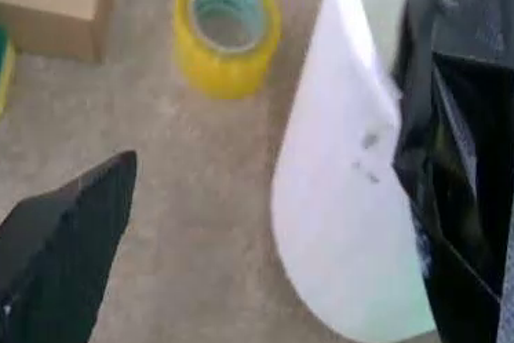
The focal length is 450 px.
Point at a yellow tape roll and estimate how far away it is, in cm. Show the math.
Location: (226, 72)
Edges: (175, 30), (280, 30)
Size in the image = 280 - 175 = 105 px
Real size: about 11.8 cm
Depth = focal length * real size / size in the image = 450 * 11.8 / 105 = 50.6 cm
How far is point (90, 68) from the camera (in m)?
0.486
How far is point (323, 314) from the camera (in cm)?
44.1
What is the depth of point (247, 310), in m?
0.442
